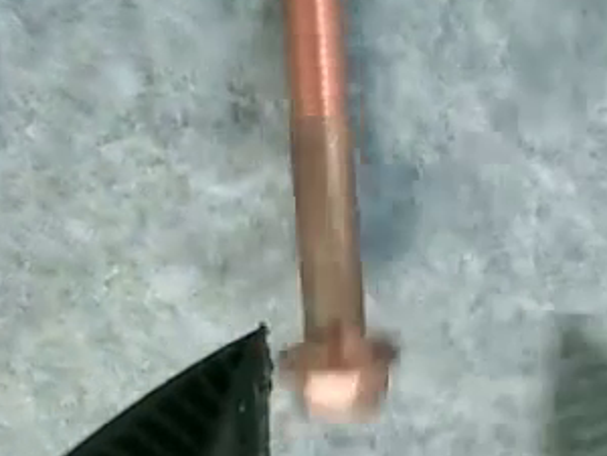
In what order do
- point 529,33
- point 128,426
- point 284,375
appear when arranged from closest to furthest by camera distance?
point 128,426 → point 529,33 → point 284,375

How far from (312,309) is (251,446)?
0.097ft

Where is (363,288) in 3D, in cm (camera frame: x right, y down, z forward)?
(1.0, 1.0, 15.1)

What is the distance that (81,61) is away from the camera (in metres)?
0.144

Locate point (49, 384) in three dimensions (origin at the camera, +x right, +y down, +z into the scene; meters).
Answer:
(-0.047, 0.029, 0.169)

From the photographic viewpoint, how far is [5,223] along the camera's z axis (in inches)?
6.11

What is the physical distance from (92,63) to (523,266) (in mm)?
82

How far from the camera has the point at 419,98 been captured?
149mm

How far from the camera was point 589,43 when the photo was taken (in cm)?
14.6

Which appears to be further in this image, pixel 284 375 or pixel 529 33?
pixel 284 375

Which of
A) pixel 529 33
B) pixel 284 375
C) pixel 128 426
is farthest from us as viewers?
pixel 284 375

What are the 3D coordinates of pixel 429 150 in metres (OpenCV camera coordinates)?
(0.021, -0.013, 0.152)

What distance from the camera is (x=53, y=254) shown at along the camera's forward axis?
0.518ft

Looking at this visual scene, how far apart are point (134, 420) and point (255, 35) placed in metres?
0.064

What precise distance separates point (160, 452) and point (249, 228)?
5.8 centimetres

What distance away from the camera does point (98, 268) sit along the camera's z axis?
15.9cm

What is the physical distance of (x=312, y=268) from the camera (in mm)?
148

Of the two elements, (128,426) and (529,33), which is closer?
(128,426)

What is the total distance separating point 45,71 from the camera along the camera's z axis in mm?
144

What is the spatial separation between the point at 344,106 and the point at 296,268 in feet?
0.108

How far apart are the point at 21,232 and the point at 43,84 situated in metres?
0.027

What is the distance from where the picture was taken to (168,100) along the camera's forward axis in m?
0.147
